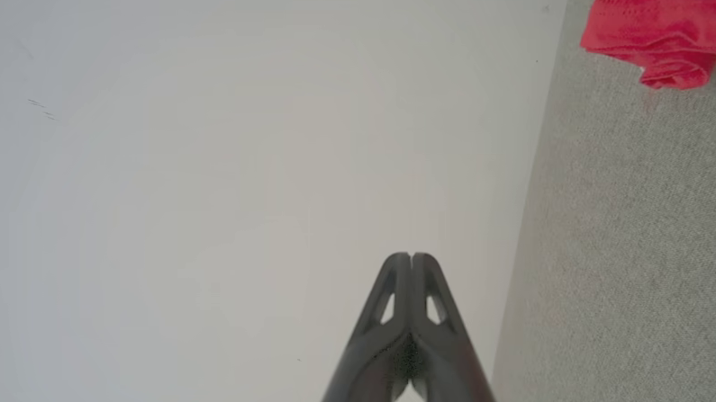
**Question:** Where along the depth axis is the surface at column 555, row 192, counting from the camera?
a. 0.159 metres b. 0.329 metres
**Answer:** b

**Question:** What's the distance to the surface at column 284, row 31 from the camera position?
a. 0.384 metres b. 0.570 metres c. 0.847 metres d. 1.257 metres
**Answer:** b

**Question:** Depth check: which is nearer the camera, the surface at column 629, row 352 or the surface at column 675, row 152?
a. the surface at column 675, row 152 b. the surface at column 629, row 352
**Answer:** a

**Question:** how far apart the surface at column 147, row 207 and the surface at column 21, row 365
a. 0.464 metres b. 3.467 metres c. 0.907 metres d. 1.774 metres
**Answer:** a

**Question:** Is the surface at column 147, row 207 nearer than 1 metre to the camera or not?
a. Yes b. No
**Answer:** a

